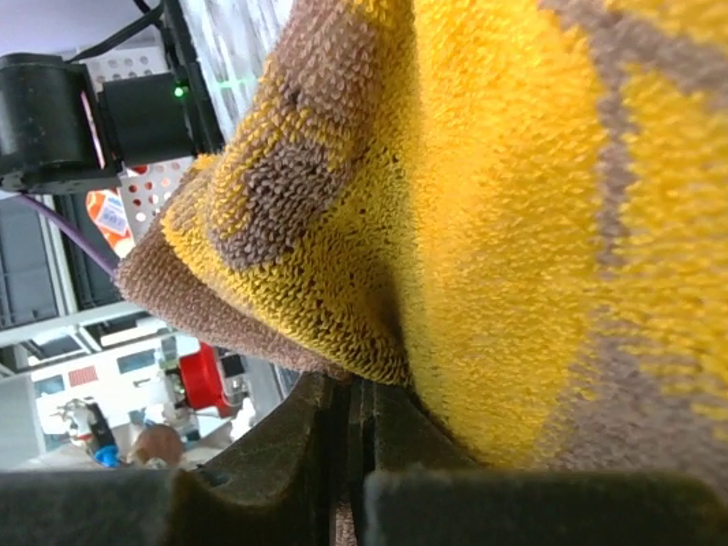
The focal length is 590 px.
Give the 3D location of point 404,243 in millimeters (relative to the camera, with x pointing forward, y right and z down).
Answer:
(95, 7, -5)

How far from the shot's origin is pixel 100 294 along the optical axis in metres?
2.061

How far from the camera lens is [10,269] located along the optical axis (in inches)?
79.71

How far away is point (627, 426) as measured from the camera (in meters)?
0.063

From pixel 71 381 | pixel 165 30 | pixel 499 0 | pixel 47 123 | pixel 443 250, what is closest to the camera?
pixel 499 0

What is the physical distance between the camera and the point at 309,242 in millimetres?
95

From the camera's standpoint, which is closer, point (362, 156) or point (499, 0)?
point (499, 0)

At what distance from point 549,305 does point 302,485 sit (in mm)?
35

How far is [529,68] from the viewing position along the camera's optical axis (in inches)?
2.41

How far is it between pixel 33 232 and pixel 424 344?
89.57 inches

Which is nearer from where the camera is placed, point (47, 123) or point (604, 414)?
point (604, 414)

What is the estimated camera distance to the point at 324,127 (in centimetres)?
8.3

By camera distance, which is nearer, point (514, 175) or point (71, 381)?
point (514, 175)

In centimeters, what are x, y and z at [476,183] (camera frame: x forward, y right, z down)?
(7.4, 1.4, -1.1)

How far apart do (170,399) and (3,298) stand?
47.77 inches

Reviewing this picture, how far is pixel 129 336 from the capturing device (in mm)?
2288

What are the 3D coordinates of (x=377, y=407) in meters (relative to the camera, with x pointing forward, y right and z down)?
(0.100, 0.002, 0.023)

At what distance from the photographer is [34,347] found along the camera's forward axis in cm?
215.4

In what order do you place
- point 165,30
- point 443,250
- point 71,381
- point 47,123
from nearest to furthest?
point 443,250, point 47,123, point 165,30, point 71,381

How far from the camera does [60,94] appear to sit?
399 millimetres

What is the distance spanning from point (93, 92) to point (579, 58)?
43.6cm

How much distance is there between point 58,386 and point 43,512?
8.420ft

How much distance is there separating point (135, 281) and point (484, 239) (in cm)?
7.9
